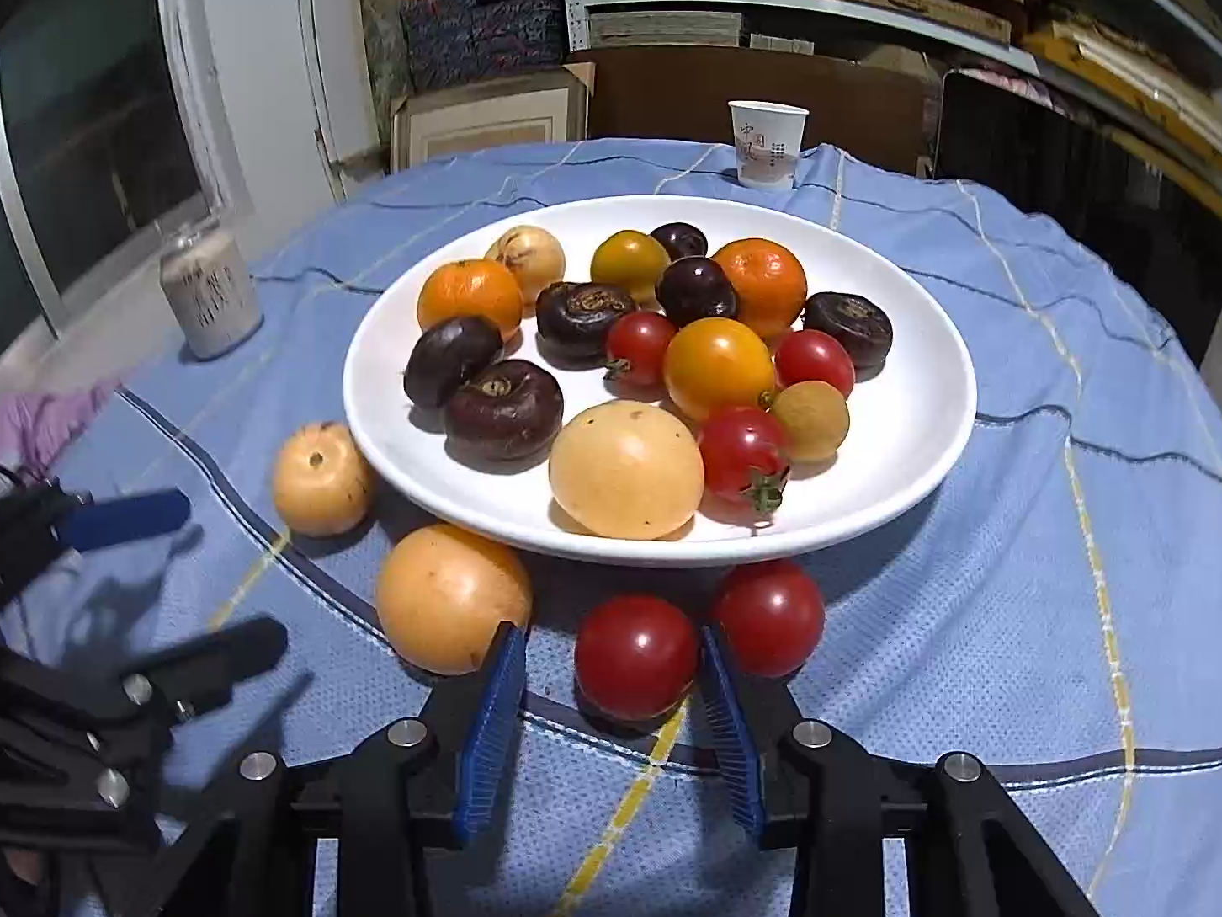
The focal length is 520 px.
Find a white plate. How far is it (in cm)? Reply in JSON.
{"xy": [913, 415], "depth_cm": 17.0}
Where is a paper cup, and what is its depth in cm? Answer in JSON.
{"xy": [768, 130], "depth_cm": 34.8}
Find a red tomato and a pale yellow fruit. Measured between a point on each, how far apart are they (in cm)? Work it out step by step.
Red tomato: pixel (633, 647), depth ≈ 11.3 cm
Pale yellow fruit: pixel (628, 472), depth ≈ 13.1 cm
Offset in the image plane ≈ 4.0 cm
Depth offset = 13.1 − 11.3 = 1.8 cm
Total distance = √(offset in the image plane² + depth offset²) = √(4.0² + 1.8²) = 4.4 cm
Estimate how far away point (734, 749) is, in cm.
8.0
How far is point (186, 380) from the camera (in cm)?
26.7
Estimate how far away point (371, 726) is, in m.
0.127
